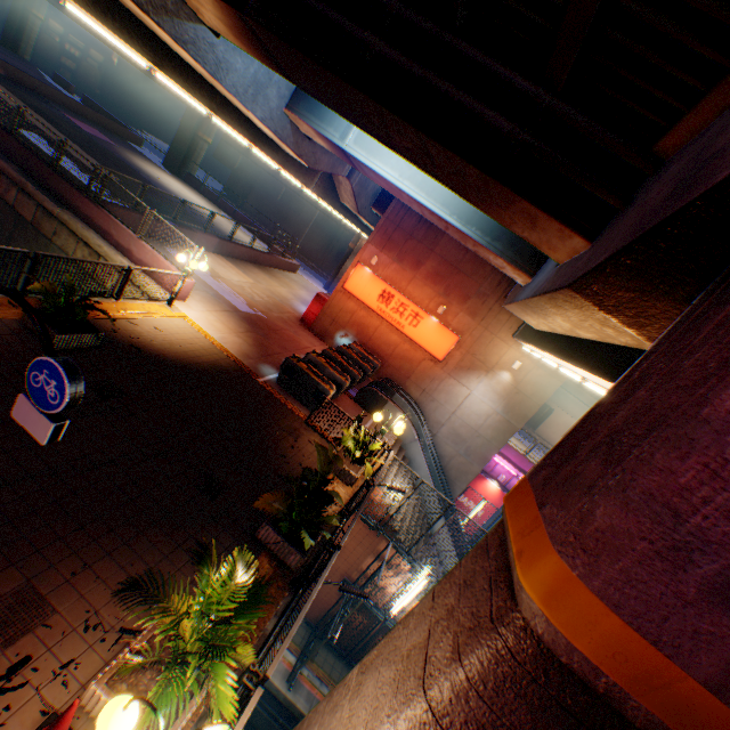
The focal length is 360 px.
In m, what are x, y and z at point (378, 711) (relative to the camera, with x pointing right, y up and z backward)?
(0.11, -2.89, -3.05)

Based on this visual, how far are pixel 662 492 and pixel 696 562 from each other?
37 centimetres

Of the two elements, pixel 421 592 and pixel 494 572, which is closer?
pixel 494 572

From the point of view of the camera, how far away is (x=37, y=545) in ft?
16.3

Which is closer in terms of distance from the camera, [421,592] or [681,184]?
[681,184]

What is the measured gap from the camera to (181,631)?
4.36 meters

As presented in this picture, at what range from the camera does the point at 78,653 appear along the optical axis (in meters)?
4.35

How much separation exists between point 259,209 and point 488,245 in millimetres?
43709

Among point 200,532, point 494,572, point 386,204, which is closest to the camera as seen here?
point 494,572

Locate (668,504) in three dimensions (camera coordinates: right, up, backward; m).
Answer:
(1.66, -0.76, -2.00)

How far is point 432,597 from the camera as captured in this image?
362 cm

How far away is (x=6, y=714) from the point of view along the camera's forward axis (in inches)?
145

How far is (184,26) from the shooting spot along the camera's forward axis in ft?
26.6

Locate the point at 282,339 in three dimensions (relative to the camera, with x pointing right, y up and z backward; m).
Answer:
(-3.87, 1.20, -17.08)

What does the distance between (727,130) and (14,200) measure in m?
21.6

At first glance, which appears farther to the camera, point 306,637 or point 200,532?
point 306,637

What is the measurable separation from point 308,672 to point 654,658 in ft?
44.0

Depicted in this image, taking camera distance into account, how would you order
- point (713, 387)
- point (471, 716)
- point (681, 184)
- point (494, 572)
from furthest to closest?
point (681, 184), point (494, 572), point (471, 716), point (713, 387)

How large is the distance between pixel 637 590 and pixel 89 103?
5741 centimetres

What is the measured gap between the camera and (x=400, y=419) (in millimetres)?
15633

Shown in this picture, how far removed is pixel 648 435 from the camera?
2.25 metres

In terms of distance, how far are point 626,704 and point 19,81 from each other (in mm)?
45616

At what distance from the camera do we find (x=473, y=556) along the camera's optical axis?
11.4ft
